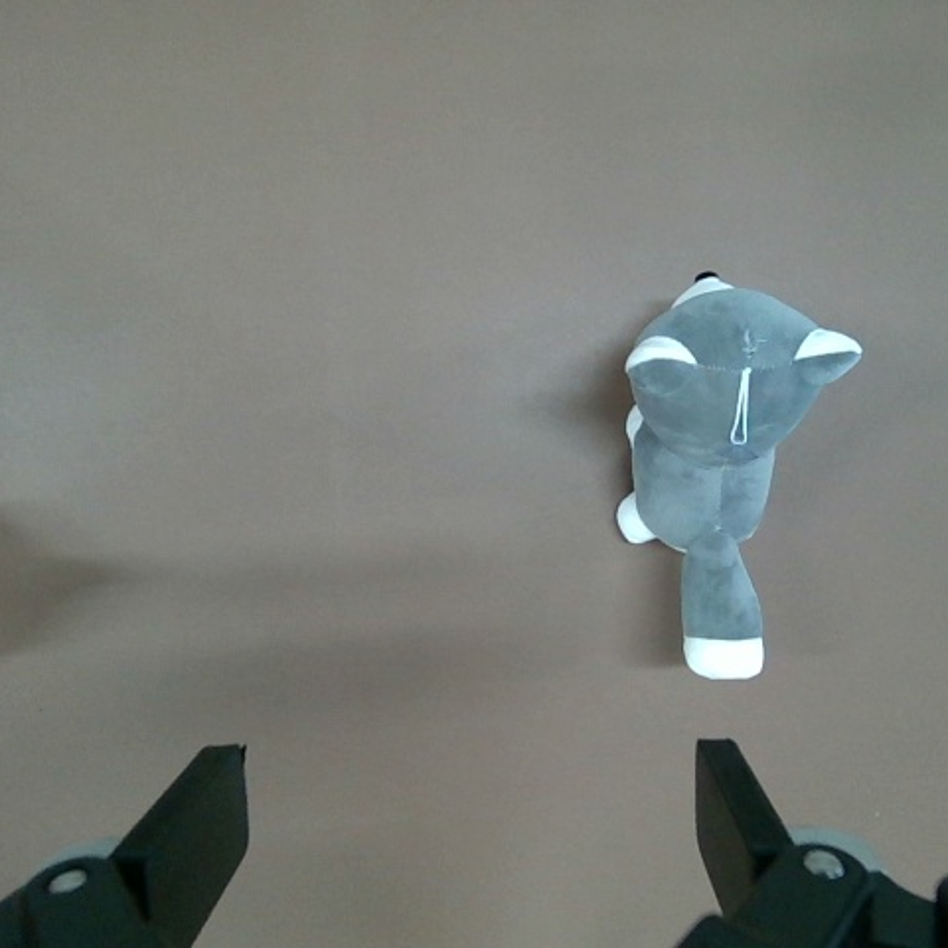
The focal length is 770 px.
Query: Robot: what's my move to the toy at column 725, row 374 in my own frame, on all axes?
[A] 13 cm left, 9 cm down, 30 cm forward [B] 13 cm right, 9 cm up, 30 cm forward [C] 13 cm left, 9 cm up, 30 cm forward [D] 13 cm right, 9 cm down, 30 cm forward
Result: [B]
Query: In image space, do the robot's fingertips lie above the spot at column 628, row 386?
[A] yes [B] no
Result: [B]
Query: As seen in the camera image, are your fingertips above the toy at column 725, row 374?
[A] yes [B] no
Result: [B]
